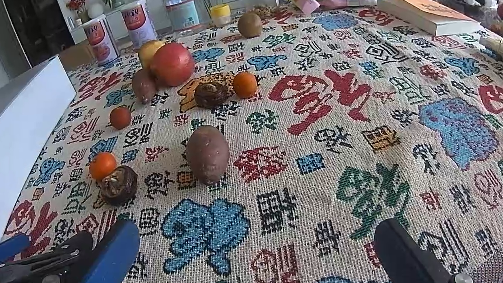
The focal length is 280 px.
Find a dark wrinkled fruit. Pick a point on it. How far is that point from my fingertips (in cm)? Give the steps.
Where the fingertips would meet: pixel (257, 217), depth: about 12.9 cm
Dark wrinkled fruit: pixel (209, 96), depth: about 33.3 cm
Ahead = object depth - fingertip depth = 33.3 - 12.9 = 20.4 cm
Right of the fingertips: about -5.6 cm
Down from the fingertips: about -9.1 cm
Distance = sqrt(ahead^2 + right^2 + down^2) = sqrt(20.4^2 + (-5.6)^2 + (-9.1)^2) = 23.0 cm
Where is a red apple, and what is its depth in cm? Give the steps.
Pixel: (172, 65)
Edges: (157, 79), (187, 49)
Span in the image = sqrt((187 - 157)^2 + (79 - 49)^2) = 42 px
Real span: about 6.2 cm
Depth = focal length * real span / span in the image = 280 * 6.2 / 42 = 41.3 cm
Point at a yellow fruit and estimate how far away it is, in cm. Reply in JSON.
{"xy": [149, 49], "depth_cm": 42.0}
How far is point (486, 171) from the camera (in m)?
0.186
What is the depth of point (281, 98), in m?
0.330
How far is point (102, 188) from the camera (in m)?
0.239
